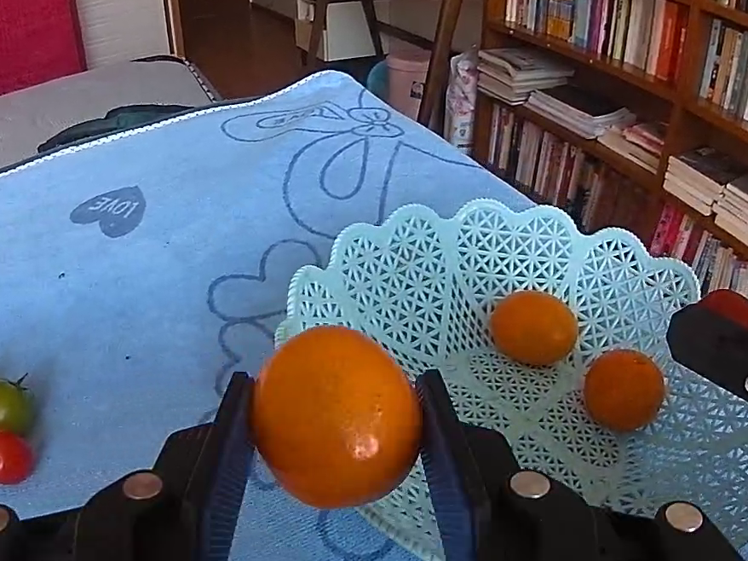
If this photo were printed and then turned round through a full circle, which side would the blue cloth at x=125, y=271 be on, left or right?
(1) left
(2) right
1
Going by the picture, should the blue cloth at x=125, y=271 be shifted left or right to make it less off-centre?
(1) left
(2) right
2
